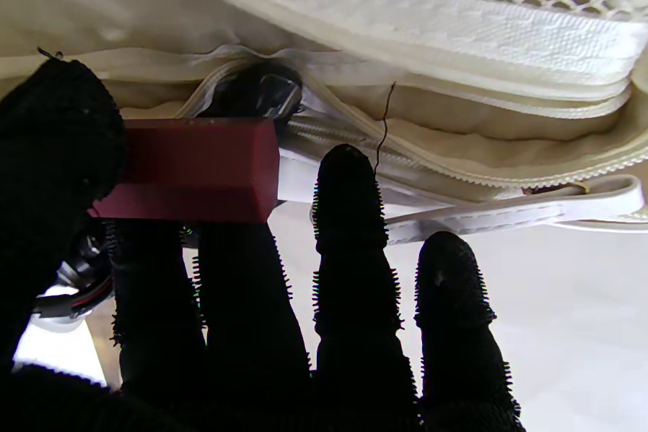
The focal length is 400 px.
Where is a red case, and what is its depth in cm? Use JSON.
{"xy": [180, 167], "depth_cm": 10.0}
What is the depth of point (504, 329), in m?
0.44
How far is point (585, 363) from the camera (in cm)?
39.5
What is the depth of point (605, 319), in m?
0.38
